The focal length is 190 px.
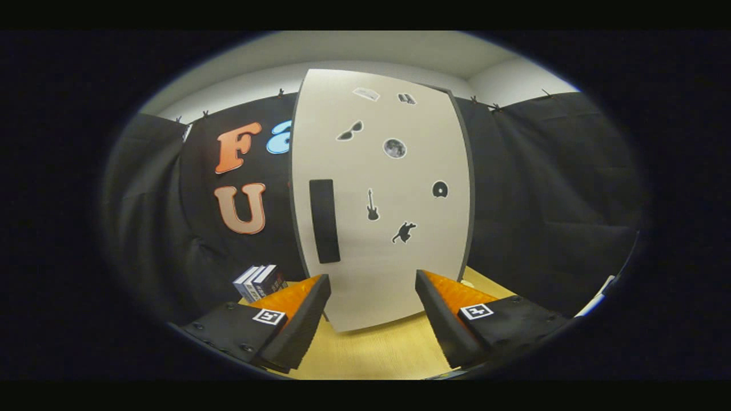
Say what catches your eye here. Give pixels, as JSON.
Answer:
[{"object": "dark vertical handle", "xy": [324, 221]}, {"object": "wooden table", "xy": [371, 354]}]

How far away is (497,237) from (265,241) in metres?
1.384

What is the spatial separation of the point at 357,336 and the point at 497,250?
1087mm

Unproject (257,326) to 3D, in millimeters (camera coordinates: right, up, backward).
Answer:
(-54, -63, -61)

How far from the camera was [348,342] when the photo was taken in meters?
0.438

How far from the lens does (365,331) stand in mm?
488

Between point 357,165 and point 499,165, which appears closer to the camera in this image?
point 357,165

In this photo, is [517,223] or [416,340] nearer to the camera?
[416,340]

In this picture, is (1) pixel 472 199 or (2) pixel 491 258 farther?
(2) pixel 491 258

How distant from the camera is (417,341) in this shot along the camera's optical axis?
429 millimetres

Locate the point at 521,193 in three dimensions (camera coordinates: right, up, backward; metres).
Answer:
(0.956, 0.139, -0.900)

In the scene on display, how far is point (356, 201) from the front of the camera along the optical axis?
1.004 ft

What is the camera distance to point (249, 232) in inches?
31.57

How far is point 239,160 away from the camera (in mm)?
744

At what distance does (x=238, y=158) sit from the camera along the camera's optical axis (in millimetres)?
742

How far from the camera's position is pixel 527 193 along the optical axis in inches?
33.51

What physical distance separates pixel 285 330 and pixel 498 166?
1.340 meters

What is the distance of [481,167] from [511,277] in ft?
2.891
